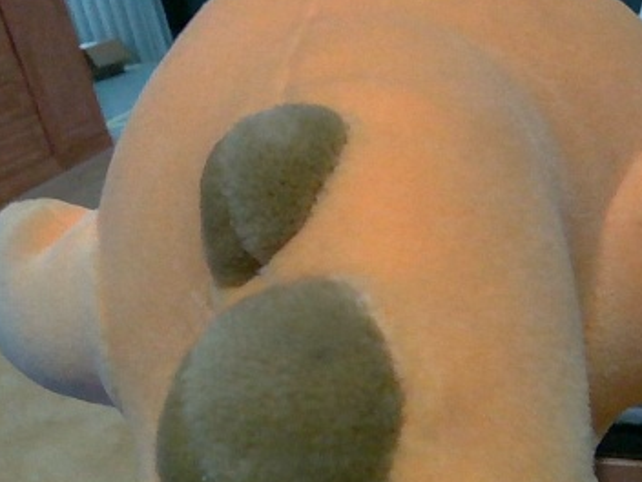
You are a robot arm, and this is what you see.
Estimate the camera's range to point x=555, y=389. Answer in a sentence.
Along the camera's viewing axis, point x=555, y=389 is 6.9 cm out.

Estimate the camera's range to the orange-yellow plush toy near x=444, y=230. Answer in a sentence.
Along the camera's viewing axis, the orange-yellow plush toy near x=444, y=230 is 7.0 cm out.

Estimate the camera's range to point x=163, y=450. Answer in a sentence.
Along the camera's viewing axis, point x=163, y=450 is 6.1 cm out.

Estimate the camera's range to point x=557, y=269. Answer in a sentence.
Along the camera's viewing axis, point x=557, y=269 is 7.7 cm out.

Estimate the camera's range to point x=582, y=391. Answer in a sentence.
Along the camera's viewing axis, point x=582, y=391 is 7.3 cm out.

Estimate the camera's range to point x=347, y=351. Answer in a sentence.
Along the camera's viewing axis, point x=347, y=351 is 6.3 cm out.

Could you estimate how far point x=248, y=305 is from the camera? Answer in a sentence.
Point x=248, y=305 has a depth from the camera of 6.8 cm.

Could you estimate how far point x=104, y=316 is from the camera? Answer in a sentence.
The z-distance from the camera to point x=104, y=316 is 12.6 cm.

